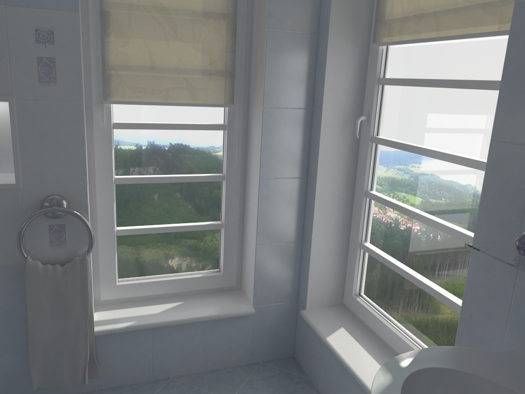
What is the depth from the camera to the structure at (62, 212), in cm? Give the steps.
Edges: (17, 234), (93, 235)
True span across the line of sight ≈ 31.4 cm
Span in the image = √((93 − 17)² + (235 − 234)²) = 76 px
Focal length ≈ 450 px
Depth = focal length × true span ÷ span in the image = 450 × 31.4 ÷ 76 = 185.9 cm
